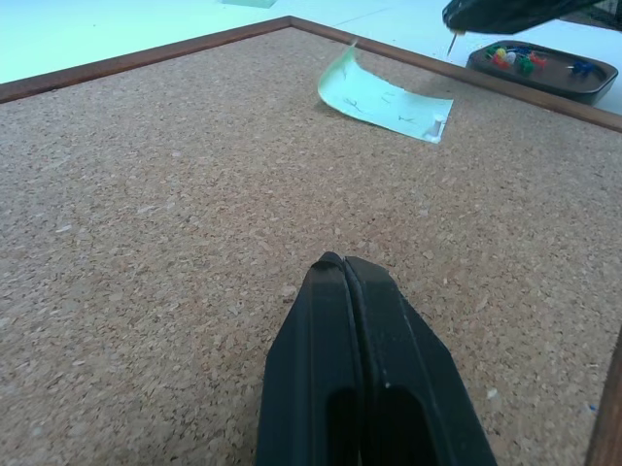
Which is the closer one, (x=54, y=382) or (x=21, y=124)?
(x=54, y=382)

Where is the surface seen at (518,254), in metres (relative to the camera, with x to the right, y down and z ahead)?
(0.071, 0.006, 0.129)

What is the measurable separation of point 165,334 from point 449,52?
1.069ft

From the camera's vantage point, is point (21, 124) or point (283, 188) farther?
point (21, 124)

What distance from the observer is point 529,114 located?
0.698 ft

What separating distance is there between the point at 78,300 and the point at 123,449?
45 mm

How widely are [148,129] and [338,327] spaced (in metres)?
0.15

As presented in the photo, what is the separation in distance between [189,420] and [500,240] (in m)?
0.11

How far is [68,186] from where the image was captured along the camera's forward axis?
0.14 meters

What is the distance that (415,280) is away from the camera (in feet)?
0.39

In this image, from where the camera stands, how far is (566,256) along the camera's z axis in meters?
0.13

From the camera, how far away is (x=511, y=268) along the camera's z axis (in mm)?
124

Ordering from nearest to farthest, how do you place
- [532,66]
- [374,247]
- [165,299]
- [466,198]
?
[165,299] < [374,247] < [466,198] < [532,66]

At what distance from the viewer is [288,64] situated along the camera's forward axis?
24.3 centimetres

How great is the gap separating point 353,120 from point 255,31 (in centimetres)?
14.9

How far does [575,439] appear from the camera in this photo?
0.285ft

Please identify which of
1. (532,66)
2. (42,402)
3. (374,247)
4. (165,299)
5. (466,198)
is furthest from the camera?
(532,66)

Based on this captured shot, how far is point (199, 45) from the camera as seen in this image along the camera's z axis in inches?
10.03

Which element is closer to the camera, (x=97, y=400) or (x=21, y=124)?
(x=97, y=400)

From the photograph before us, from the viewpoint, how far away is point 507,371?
0.10m

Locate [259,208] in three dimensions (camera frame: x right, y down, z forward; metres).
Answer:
(-0.018, -0.010, 0.138)

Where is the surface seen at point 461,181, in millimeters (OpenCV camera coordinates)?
(63, -24, 159)

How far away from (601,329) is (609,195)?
0.08 metres
